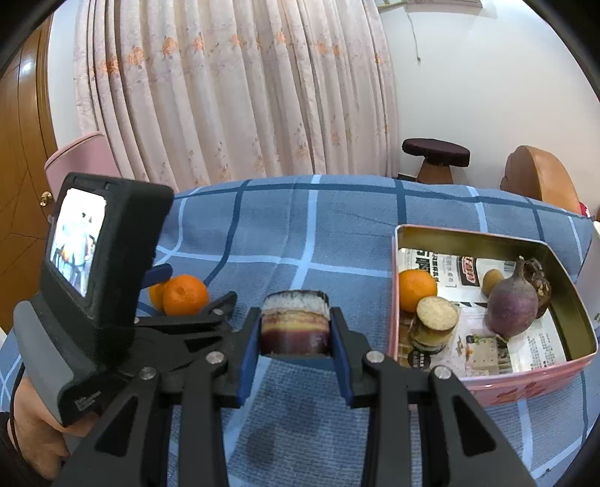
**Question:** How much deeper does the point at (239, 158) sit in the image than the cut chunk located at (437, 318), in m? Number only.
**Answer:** 0.950

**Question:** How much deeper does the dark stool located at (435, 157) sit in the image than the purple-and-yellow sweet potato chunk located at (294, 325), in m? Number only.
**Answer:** 1.360

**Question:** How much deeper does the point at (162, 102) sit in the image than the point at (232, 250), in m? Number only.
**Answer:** 0.418

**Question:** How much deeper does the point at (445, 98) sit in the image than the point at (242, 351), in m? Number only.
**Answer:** 1.346

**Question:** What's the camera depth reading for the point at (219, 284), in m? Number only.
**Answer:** 0.240

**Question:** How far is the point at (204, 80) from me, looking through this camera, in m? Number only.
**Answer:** 0.756

